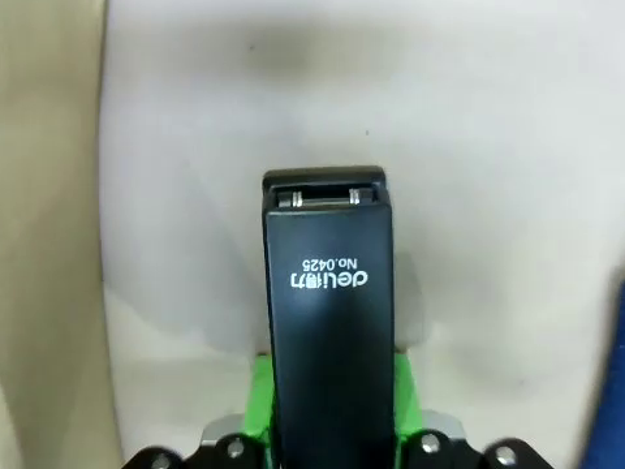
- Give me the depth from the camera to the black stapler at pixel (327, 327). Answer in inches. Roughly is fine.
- 4 in
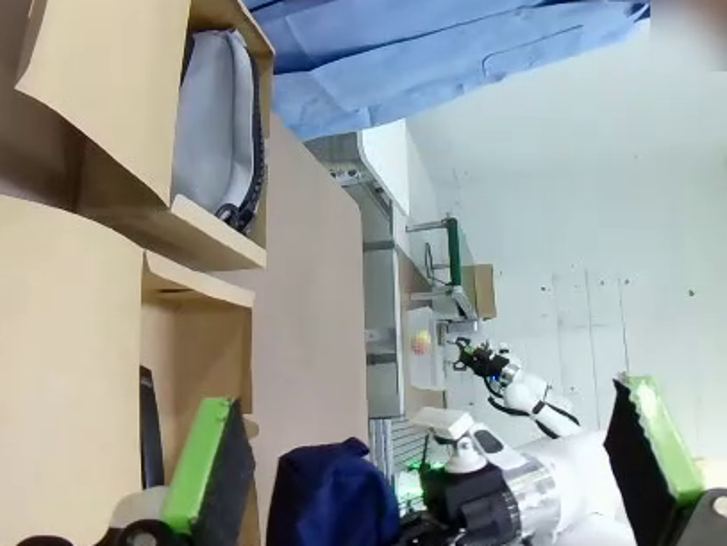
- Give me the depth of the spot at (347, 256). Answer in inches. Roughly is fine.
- 46 in
